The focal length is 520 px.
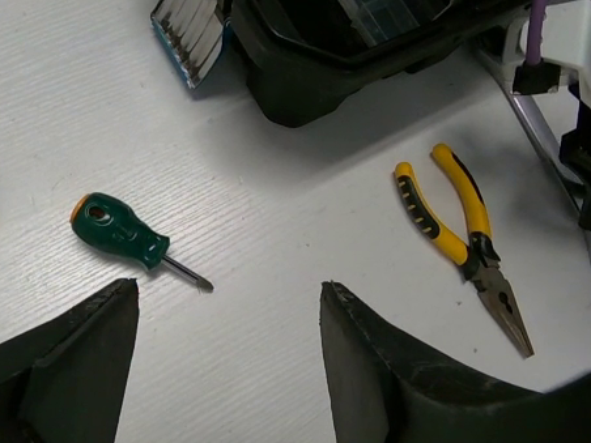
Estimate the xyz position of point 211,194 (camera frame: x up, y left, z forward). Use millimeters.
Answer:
(19, 59, 352)

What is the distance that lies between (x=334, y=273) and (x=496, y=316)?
4.92 inches

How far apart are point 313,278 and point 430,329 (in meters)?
0.092

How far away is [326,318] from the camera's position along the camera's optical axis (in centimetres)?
13.4

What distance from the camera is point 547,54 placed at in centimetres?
30.5

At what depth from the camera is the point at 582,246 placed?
0.428 m

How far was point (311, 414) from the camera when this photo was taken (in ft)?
1.088

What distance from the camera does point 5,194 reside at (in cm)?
31.3

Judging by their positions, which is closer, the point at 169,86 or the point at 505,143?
the point at 169,86

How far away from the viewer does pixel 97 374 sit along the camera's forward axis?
4.17 inches

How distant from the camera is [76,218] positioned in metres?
0.294

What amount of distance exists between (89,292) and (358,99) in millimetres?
244

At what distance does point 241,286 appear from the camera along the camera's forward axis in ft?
1.117

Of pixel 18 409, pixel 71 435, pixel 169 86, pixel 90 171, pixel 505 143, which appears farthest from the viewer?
pixel 505 143

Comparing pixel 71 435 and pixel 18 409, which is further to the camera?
pixel 71 435

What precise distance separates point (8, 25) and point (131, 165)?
0.133 m

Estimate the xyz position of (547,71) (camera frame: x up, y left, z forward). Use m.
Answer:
(0.086, -0.144, 0.310)

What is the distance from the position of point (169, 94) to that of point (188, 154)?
48 millimetres

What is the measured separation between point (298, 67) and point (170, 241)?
129 millimetres

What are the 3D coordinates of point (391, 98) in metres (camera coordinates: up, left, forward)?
(0.096, -0.075, 0.414)

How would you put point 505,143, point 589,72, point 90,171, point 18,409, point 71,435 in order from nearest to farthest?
1. point 18,409
2. point 71,435
3. point 589,72
4. point 90,171
5. point 505,143

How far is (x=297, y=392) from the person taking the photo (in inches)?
13.09

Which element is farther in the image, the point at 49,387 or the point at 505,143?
the point at 505,143
